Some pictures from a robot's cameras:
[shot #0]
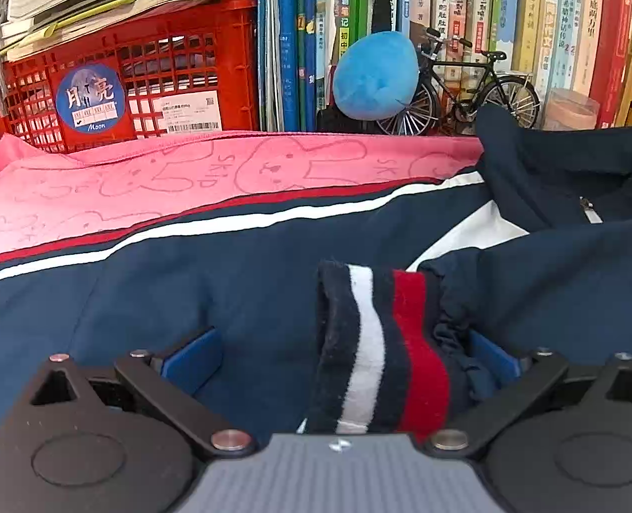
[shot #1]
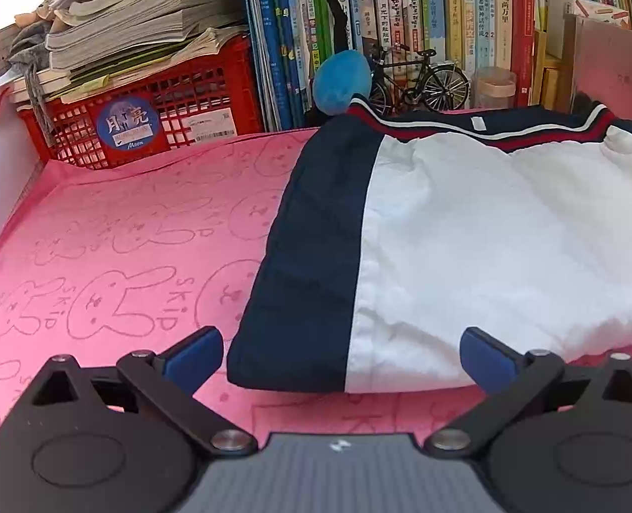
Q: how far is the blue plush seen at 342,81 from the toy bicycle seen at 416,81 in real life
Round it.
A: Approximately 11 cm
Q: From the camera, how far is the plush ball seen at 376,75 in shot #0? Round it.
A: Approximately 26 cm
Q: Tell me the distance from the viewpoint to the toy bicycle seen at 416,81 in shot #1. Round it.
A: Approximately 43 cm
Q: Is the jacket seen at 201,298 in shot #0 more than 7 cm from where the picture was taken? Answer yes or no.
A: Yes
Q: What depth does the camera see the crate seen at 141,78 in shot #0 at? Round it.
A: Approximately 29 cm
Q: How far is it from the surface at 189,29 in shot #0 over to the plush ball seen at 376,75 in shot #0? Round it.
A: Approximately 16 cm
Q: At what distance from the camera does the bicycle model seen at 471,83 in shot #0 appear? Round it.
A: Approximately 30 cm
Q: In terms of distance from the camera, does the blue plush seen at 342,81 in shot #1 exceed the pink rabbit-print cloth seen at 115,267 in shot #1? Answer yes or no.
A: Yes
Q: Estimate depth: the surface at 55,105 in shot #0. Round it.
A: Approximately 31 cm
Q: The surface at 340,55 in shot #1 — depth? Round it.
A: Approximately 38 cm
